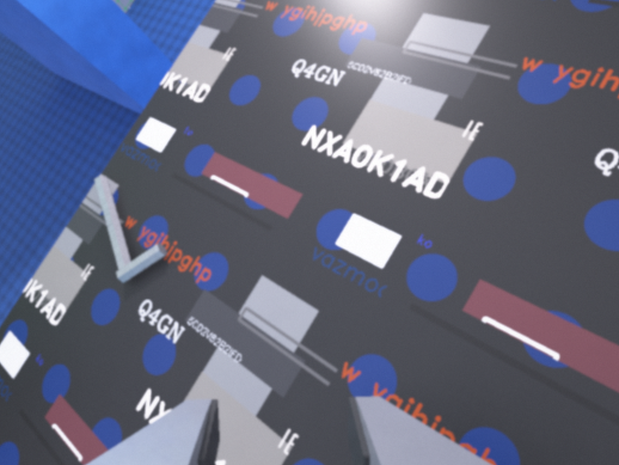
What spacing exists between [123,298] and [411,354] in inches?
6.23

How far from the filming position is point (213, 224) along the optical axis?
0.808ft

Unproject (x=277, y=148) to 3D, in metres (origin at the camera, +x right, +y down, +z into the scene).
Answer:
(-0.017, -0.045, 0.248)

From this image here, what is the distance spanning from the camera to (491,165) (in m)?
0.20

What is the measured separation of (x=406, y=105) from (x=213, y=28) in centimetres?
15.0

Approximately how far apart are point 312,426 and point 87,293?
0.507 ft

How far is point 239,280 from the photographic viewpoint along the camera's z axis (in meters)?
0.23

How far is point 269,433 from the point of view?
0.20 m

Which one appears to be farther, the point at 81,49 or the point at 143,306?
the point at 81,49

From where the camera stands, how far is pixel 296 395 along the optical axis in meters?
0.20

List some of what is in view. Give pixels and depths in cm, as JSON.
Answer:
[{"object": "hex key", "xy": [118, 238], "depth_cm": 26.0}]

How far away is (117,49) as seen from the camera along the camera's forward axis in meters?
1.27

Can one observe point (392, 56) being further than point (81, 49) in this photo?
No

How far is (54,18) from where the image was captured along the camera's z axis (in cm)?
111.2

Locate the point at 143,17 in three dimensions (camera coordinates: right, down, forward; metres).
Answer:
(-0.625, -0.810, 1.740)

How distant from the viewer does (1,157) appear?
5.843ft
